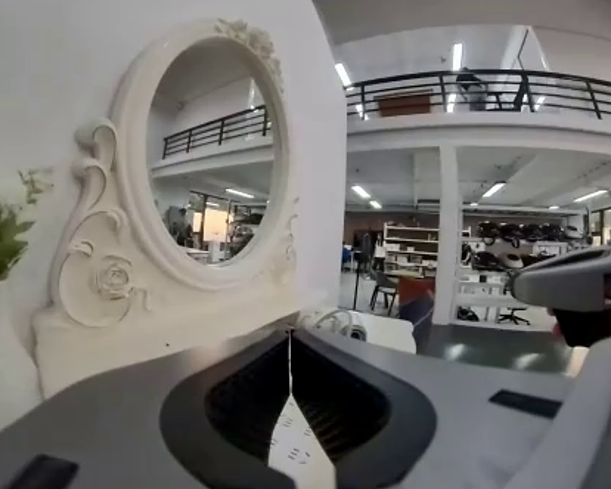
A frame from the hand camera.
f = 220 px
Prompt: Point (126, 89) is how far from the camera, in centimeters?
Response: The camera is 23.6cm from point (126, 89).

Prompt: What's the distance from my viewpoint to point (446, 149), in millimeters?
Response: I'd estimate 2610mm.

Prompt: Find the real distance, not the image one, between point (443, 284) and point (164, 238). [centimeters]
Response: I get 322.6cm.

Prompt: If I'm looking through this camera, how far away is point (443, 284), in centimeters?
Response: 274.5cm.

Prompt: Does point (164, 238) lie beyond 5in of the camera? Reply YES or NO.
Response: YES

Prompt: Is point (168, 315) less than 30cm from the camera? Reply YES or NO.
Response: NO

